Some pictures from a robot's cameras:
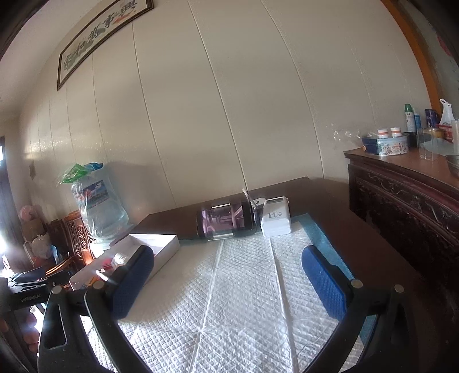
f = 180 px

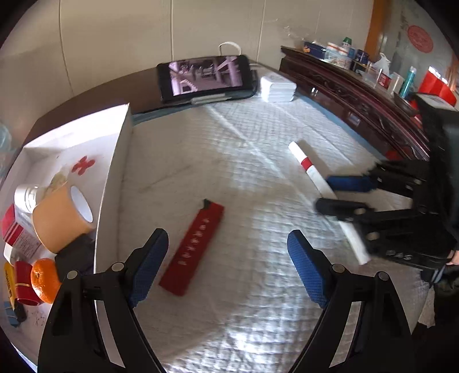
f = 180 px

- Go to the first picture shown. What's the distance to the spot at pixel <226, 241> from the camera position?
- 43.9 centimeters
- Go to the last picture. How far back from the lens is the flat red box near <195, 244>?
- 12.1 centimeters
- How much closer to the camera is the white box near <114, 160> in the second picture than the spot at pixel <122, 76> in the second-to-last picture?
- 60.8 centimeters
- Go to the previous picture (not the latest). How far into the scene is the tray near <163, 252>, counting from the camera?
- 40.1 centimeters
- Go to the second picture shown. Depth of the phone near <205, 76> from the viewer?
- 24.6 centimeters
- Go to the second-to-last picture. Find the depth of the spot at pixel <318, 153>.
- 74.6 centimeters
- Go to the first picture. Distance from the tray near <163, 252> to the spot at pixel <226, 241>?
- 16.2 centimeters
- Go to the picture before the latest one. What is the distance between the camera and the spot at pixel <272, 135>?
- 75.5 centimeters
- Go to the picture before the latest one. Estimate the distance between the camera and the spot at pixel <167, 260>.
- 41.1 centimeters
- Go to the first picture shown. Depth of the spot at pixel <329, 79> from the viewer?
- 61.9 centimeters
